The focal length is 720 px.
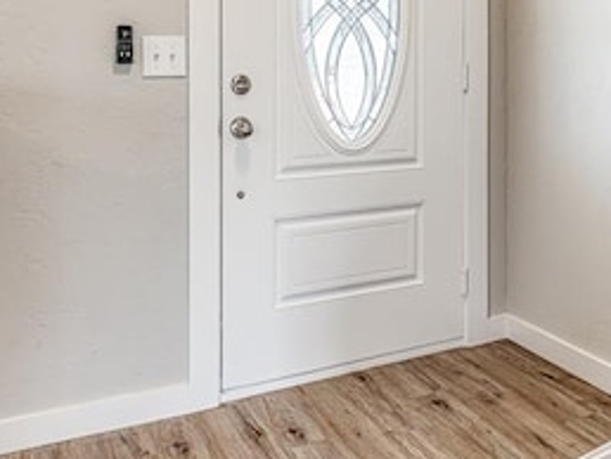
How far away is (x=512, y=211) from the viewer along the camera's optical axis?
2791mm

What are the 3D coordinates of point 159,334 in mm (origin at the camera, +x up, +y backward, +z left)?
(-305, -2471, 428)

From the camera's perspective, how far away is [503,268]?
287 centimetres

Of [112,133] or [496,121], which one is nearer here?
[112,133]

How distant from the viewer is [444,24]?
8.37ft

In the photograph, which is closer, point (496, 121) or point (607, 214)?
point (607, 214)

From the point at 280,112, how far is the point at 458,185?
75cm

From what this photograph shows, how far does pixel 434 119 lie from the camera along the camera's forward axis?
103 inches

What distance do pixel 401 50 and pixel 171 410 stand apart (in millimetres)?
1395

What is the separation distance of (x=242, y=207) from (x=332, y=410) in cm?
72

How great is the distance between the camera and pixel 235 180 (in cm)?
245

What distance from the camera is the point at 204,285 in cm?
248

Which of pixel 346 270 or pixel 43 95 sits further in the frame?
pixel 346 270

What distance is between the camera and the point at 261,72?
2398 mm

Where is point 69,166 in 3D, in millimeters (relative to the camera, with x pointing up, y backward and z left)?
(204, -2286, 672)

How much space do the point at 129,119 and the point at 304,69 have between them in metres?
0.58

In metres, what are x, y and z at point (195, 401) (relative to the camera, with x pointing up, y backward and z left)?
(-0.52, -2.53, 0.32)

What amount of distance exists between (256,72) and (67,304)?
35.0 inches

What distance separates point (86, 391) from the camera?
2.43 m

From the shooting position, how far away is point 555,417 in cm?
230

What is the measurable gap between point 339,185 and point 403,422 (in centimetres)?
80
